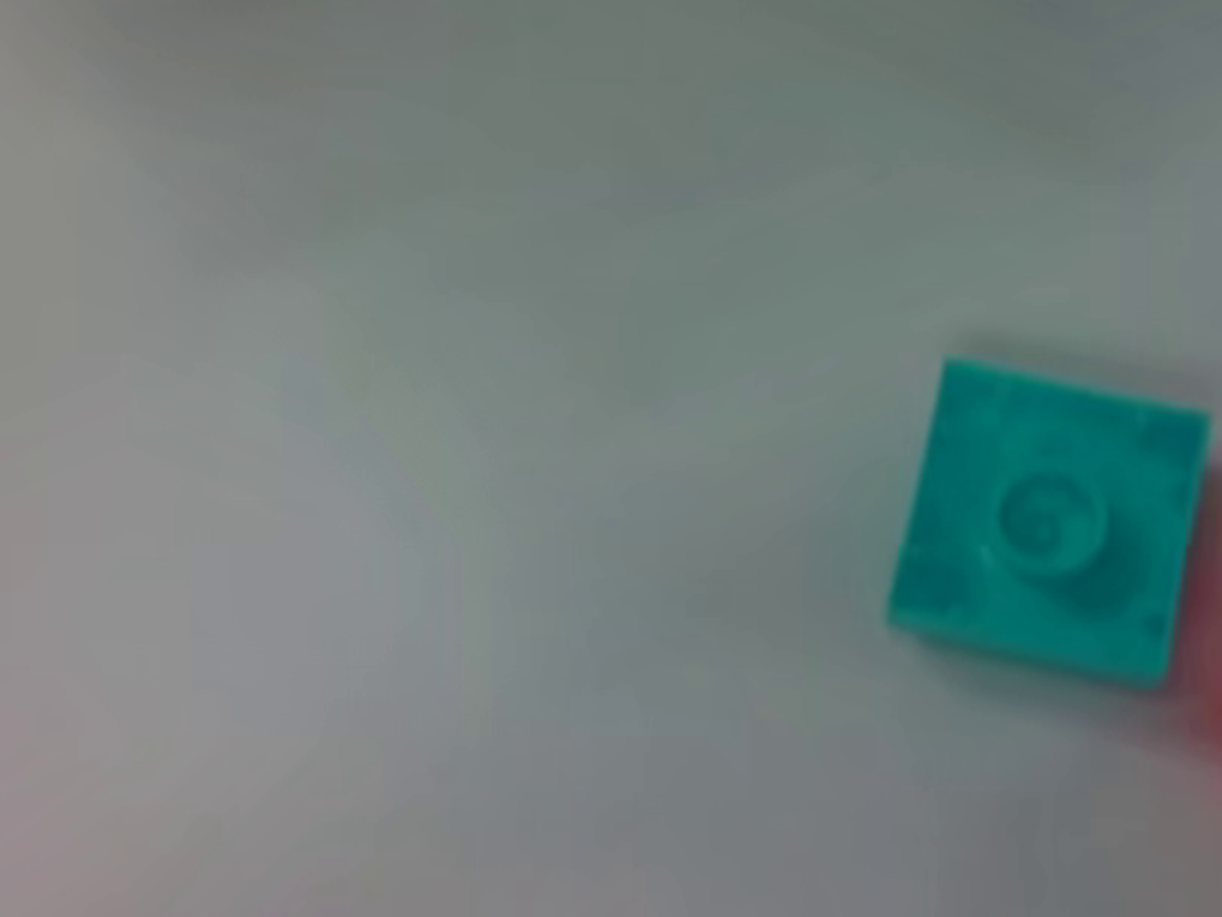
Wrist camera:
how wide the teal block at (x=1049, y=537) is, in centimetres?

About 3.2 cm.

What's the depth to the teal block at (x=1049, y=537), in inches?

Approximately 8.6 in.

